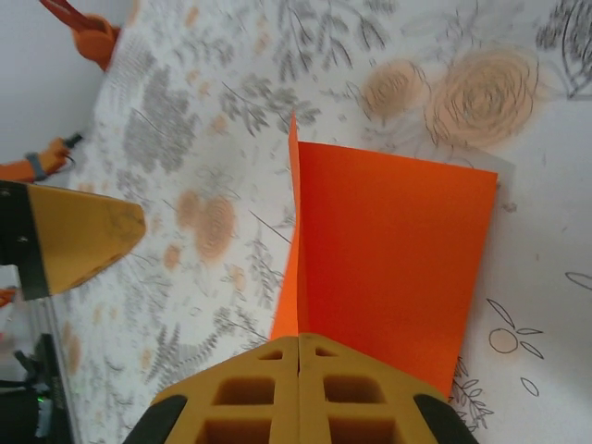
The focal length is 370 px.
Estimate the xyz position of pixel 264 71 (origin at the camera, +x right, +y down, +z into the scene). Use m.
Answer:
(-0.022, -0.099, 0.240)

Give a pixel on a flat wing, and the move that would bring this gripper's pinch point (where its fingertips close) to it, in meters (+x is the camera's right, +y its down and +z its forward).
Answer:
(393, 258), offset (0.034, -0.021, 0.037)

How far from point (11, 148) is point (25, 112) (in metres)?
0.057

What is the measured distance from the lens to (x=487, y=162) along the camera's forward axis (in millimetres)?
134

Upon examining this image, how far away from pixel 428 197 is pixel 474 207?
0.051 ft

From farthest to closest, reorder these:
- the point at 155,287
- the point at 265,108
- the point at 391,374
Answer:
the point at 155,287, the point at 265,108, the point at 391,374

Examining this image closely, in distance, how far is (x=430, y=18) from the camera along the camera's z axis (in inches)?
6.35

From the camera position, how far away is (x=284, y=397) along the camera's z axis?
6.4 cm

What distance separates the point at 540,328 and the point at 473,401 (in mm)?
34

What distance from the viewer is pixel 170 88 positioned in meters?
0.336

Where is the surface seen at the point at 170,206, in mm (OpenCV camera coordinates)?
(-103, -12, 296)

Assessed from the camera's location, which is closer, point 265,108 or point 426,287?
point 426,287

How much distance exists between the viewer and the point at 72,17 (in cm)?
49.2

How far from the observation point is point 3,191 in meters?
0.185

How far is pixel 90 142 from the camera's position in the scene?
0.480m

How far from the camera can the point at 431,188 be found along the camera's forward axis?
132 millimetres

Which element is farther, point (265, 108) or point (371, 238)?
point (265, 108)

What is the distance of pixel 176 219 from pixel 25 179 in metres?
0.414
